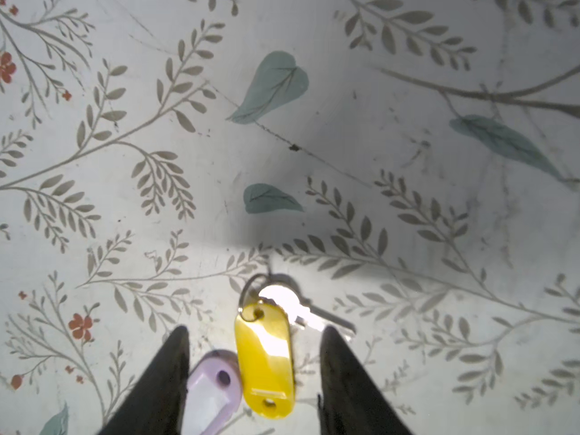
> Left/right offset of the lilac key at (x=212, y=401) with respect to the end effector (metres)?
0.019 metres to the left
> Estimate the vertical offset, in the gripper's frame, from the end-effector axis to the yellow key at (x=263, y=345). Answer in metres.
0.021 metres down
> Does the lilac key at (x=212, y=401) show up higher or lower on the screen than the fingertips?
Lower
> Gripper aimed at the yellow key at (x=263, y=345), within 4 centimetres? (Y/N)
Y
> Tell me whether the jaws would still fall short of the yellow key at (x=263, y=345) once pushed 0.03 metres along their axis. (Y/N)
N
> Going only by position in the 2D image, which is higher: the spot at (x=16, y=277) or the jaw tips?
The spot at (x=16, y=277)
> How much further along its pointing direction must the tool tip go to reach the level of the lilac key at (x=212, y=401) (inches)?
Approx. 0.4 inches
